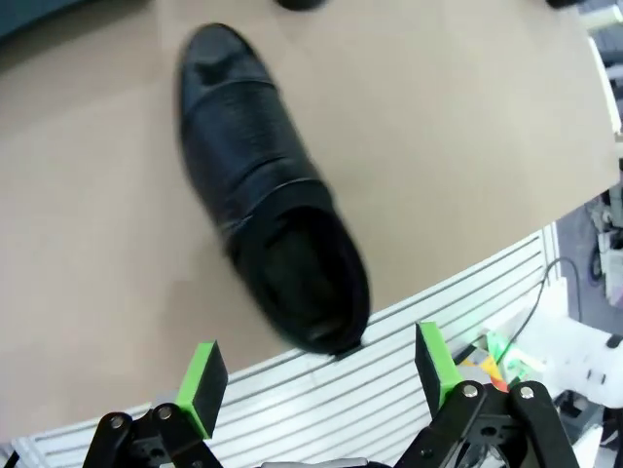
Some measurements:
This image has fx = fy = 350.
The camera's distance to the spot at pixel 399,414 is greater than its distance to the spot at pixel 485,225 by 163 mm.
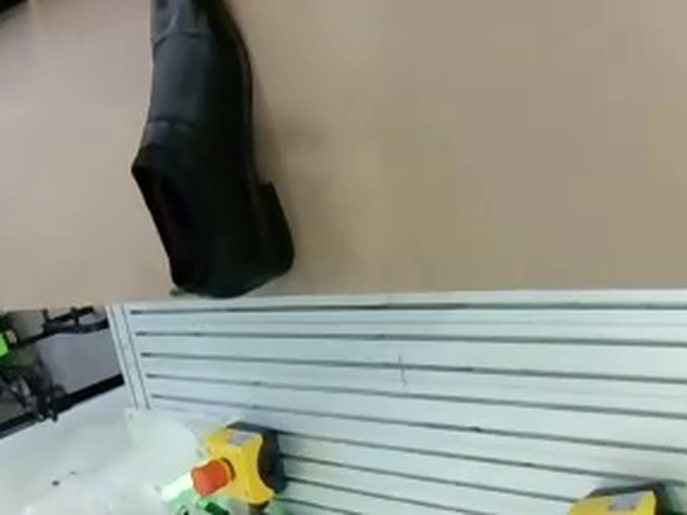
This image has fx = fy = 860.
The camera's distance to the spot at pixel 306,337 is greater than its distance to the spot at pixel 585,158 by 419 mm.
